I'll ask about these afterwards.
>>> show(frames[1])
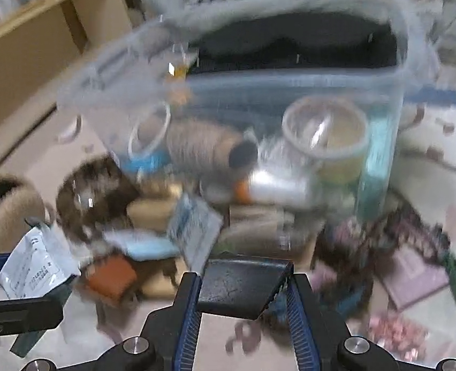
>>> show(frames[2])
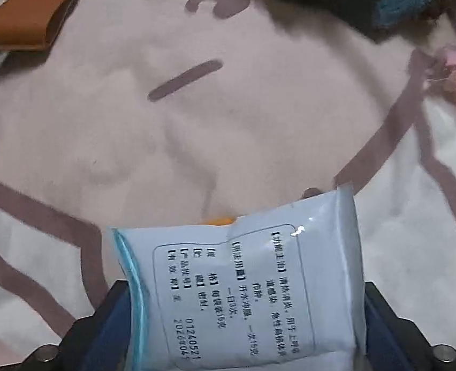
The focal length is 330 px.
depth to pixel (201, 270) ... 10.7 centimetres
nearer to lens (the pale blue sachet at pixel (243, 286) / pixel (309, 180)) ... the pale blue sachet at pixel (243, 286)
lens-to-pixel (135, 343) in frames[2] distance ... 10.3 centimetres
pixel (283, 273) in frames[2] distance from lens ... 10.3 centimetres
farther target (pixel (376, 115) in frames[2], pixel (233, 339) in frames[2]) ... pixel (376, 115) in frames[2]
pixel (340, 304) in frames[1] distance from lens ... 25.8 centimetres
